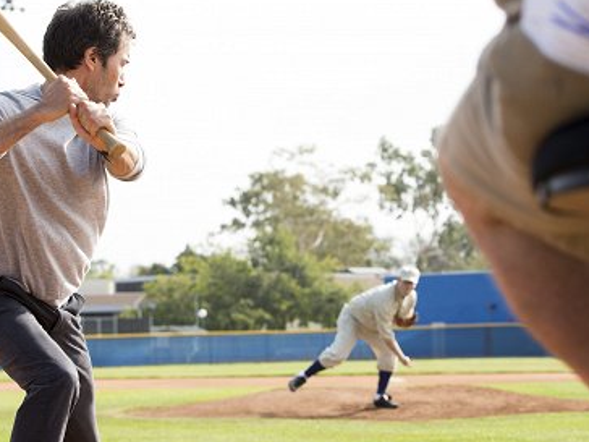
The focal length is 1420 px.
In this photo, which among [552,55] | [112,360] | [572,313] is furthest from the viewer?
[112,360]

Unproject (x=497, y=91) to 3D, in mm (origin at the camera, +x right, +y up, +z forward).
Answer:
(260, 166, 1806)

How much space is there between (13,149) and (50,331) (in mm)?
691

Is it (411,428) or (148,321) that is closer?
(411,428)

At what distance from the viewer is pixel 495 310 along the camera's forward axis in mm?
55109

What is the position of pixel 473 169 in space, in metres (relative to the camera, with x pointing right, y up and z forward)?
(0.26, 0.07, 2.01)

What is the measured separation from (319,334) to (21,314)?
4390 cm

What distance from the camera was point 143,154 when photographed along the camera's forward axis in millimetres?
5247

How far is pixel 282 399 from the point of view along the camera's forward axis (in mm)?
19109

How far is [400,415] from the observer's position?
55.6 ft

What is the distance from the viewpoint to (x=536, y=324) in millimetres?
2144

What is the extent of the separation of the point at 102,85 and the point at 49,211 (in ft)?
1.78

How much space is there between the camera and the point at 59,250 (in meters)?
5.10

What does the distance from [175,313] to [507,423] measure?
6275cm

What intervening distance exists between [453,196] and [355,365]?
39.3 meters

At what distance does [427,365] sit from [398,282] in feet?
63.9

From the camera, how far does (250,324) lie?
73525mm

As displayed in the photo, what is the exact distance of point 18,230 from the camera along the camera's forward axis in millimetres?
5049

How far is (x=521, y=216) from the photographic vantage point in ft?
6.52

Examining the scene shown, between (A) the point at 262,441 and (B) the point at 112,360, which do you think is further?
(B) the point at 112,360

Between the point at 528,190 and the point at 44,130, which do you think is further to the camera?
the point at 44,130

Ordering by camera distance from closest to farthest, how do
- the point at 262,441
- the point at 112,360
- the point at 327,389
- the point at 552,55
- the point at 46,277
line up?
the point at 552,55
the point at 46,277
the point at 262,441
the point at 327,389
the point at 112,360

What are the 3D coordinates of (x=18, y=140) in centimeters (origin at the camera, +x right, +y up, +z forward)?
(-92, 27, 474)
